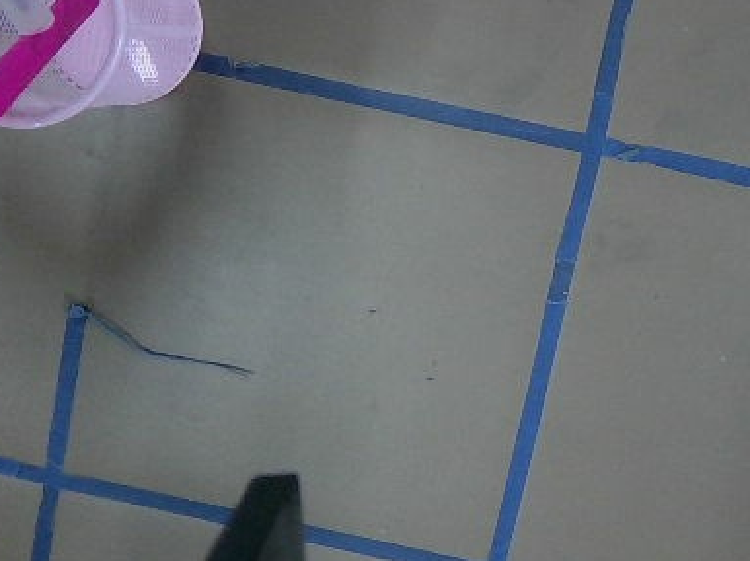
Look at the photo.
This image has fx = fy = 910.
Please give the three-axis offset from the jaws to the pink pen seen at [26, 57].
=> 20.5cm left, 7.7cm up, 21.3cm forward
